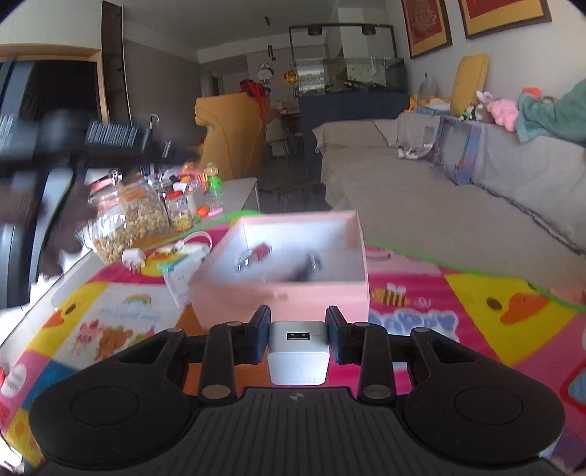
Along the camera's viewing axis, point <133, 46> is 2.34 m out.
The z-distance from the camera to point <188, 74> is 3.88 m.
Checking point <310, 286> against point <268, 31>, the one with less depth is point <310, 286>.
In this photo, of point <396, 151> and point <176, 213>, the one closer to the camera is point <176, 213>.
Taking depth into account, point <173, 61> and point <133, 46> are 1.12 m apart.
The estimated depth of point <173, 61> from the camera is 3.38 m.
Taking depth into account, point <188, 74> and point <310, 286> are 5.16 m apart.
